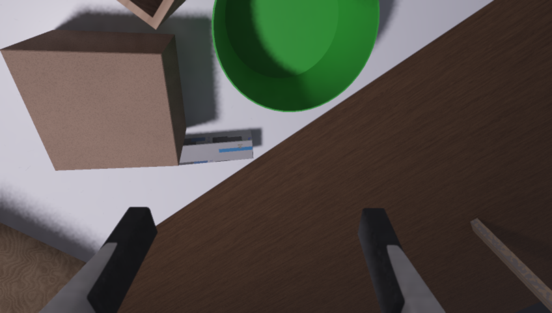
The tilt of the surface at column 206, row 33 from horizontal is 0 deg.
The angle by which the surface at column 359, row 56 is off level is 87 deg.
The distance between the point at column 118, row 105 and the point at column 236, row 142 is 16.5cm.
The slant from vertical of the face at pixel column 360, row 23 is 7 deg.
